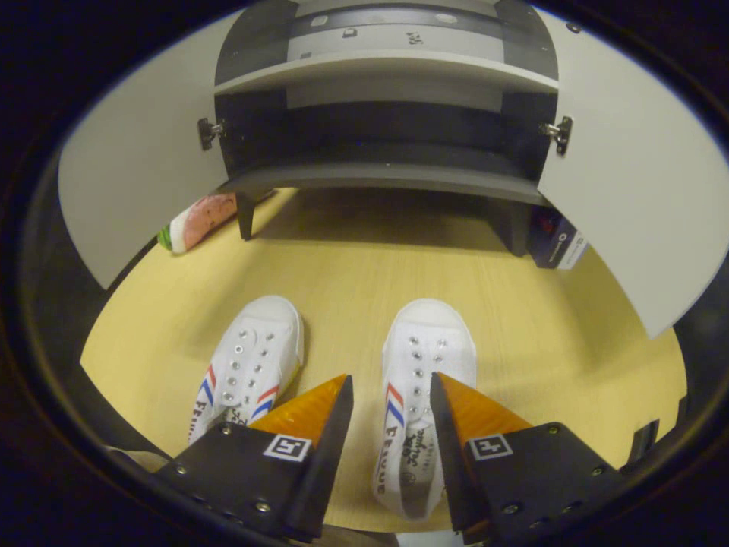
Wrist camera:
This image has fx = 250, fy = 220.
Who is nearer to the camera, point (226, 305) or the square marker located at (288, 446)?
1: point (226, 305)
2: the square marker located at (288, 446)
2
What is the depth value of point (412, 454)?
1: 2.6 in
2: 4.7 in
2
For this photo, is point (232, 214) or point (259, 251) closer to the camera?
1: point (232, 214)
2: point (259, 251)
2
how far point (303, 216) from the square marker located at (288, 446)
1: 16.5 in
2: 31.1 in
1
